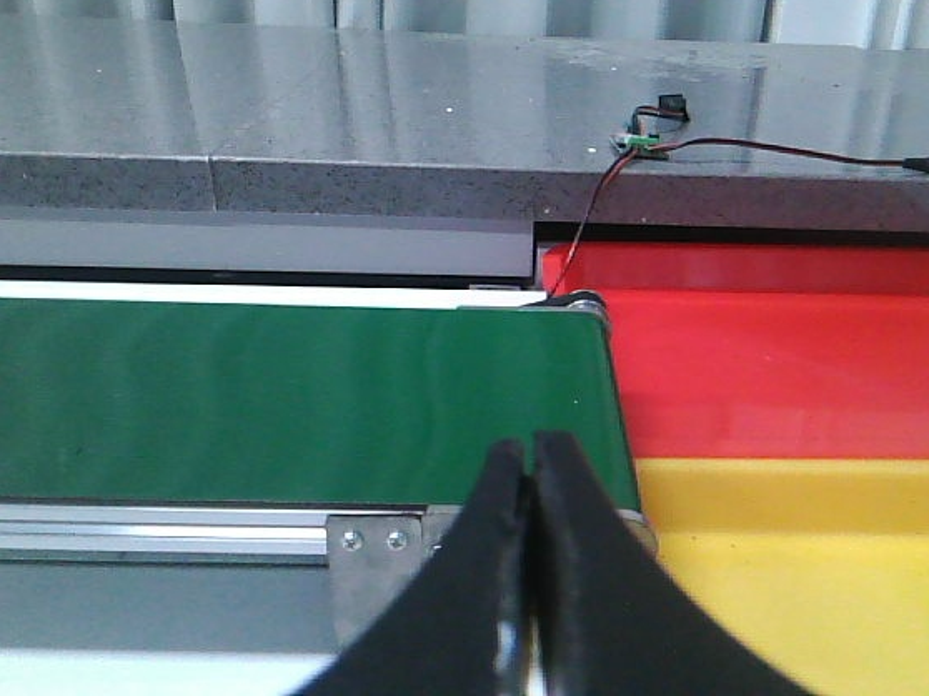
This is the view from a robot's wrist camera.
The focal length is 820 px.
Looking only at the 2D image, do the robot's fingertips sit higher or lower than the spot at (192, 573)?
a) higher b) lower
a
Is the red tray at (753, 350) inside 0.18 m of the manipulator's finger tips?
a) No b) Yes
a
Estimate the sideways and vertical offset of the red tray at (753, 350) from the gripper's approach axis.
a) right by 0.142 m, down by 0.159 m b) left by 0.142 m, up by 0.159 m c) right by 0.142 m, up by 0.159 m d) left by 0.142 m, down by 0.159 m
a
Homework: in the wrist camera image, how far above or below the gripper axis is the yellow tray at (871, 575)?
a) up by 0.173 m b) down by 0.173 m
b
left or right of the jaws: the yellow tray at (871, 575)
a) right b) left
a
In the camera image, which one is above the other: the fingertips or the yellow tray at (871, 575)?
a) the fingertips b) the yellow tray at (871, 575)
a
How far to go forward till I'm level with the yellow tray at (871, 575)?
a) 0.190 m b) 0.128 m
a
